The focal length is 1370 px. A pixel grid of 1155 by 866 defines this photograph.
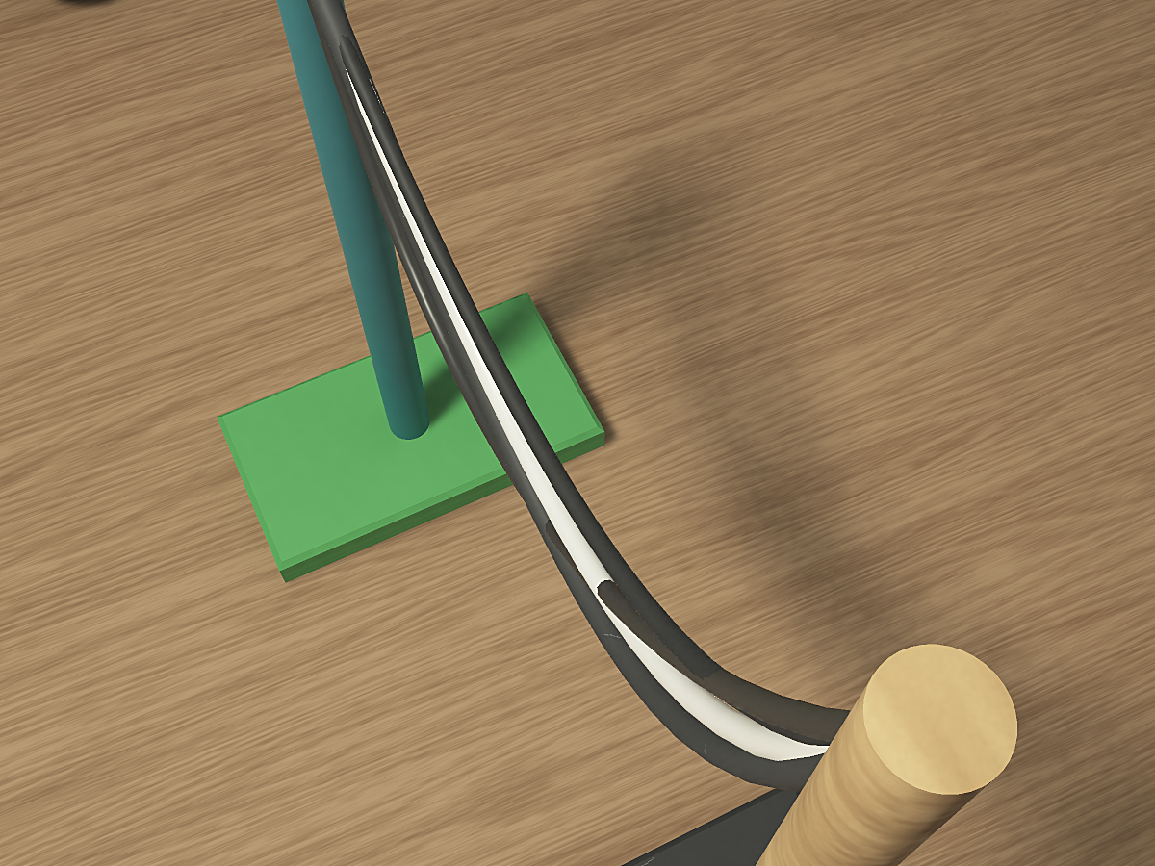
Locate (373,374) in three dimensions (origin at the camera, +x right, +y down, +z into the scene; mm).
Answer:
(-75, -22, 506)

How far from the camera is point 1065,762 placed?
0.454m

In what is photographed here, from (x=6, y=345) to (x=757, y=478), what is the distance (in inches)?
11.52

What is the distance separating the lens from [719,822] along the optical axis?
0.430 meters

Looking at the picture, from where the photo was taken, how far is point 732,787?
450 millimetres

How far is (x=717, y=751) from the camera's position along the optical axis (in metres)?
0.214

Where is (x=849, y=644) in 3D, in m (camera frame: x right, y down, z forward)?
(0.094, 0.073, 0.473)

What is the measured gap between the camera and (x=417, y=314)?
0.536 m

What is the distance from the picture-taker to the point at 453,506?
49.2cm

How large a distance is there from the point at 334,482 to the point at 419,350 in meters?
0.061

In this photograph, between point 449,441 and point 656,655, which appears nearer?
point 656,655

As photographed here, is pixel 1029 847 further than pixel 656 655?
Yes

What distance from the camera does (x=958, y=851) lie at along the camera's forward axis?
0.440 metres

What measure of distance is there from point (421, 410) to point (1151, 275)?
0.295 meters

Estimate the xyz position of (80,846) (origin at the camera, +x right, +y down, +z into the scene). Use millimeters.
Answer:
(-160, 133, 442)

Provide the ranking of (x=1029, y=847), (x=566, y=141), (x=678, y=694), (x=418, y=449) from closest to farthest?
(x=678, y=694) → (x=1029, y=847) → (x=418, y=449) → (x=566, y=141)

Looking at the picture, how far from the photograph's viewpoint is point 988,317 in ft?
1.754

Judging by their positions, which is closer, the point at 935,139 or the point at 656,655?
the point at 656,655

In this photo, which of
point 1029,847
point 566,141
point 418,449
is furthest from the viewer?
point 566,141

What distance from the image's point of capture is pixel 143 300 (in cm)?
53.9

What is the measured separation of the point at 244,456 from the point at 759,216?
226 mm

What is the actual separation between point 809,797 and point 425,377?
36.3 centimetres

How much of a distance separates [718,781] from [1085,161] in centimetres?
30.6
